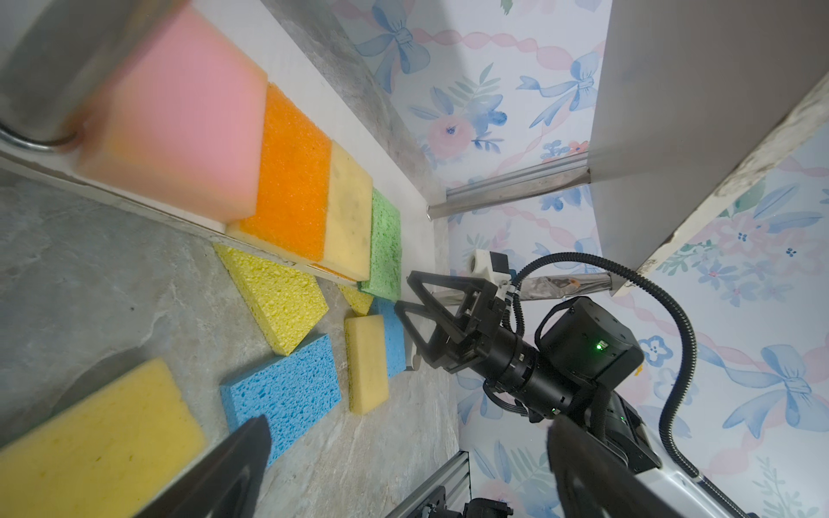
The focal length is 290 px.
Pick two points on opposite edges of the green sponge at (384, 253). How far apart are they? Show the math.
Real size ~ 11.5 cm
Edge pixels: (378, 296), (392, 205)
Apparent size = sqrt((392 - 378)**2 + (296 - 205)**2) = 92 px
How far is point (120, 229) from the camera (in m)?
0.193
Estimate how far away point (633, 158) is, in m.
0.250
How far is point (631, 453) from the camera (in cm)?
27.4
